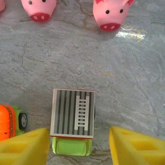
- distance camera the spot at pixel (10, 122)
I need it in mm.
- 87 mm or so.
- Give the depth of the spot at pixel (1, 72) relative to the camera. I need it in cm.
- Somewhere near 12 cm.
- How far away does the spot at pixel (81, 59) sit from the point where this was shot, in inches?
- It's 5 in away.
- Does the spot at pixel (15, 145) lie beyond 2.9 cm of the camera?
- Yes.
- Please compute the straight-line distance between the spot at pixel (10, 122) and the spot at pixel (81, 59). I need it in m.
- ~0.08 m
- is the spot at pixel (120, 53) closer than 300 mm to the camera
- Yes.
